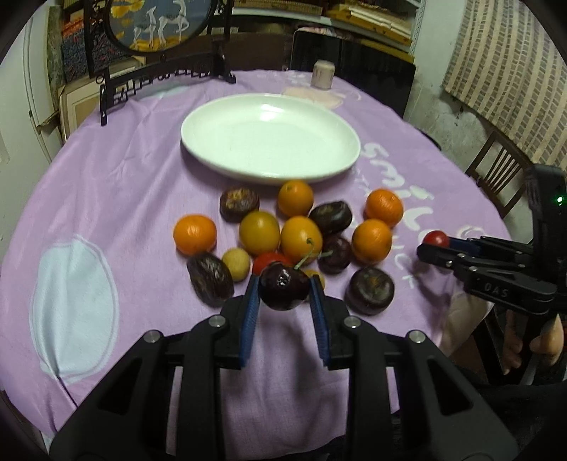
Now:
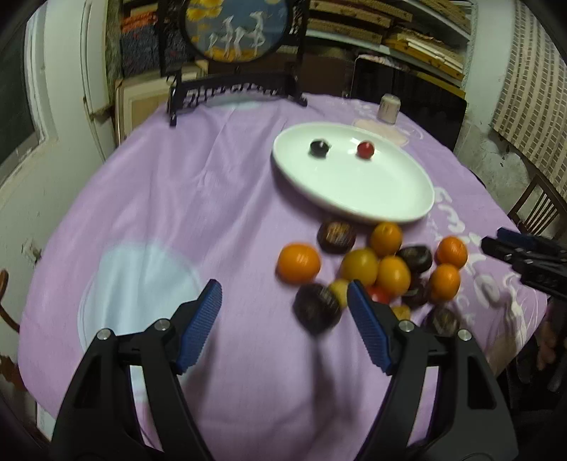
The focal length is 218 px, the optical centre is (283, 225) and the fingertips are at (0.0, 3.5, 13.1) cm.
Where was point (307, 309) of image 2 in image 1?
[198, 281]
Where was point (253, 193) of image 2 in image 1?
[158, 175]
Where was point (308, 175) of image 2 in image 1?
[214, 147]
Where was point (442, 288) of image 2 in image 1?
[365, 246]
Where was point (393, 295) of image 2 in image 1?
[300, 258]
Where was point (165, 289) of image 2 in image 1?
[83, 280]
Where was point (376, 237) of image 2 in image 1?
[281, 197]
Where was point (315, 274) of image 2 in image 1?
[212, 243]
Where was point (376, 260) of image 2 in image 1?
[278, 222]
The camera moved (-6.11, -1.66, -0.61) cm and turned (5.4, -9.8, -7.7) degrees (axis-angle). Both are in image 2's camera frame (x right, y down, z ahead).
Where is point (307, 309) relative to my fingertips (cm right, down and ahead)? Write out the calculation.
Match in image 1: (198, 281)
Lens distortion: too large to triangulate
Depth by eye ≈ 15.5 cm
Right of the camera ≈ 1.8 cm
Down from the camera ≈ 6.4 cm
Offset = (right, down, depth) − fingertips = (1.8, 6.4, 15.5) − (0.0, 3.5, 13.1) = (1.8, 2.9, 2.4) cm
Between the fingers? no
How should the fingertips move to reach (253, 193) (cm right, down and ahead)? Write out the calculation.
Match in image 1: (158, 175)
Lens distortion: too large to triangulate
Depth by eye ≈ 25.4 cm
Right of the camera = (x − centre x) × depth ÷ focal length = (253 − 283) × 25.4 ÷ 218 = -3.5 cm
Down from the camera = (y − centre y) × depth ÷ focal length = (193 − 225) × 25.4 ÷ 218 = -3.7 cm
Offset = (right, down, depth) − fingertips = (-3.5, -3.7, 25.4) − (0.0, 3.5, 13.1) = (-3.5, -7.2, 12.3) cm
Between the fingers? no
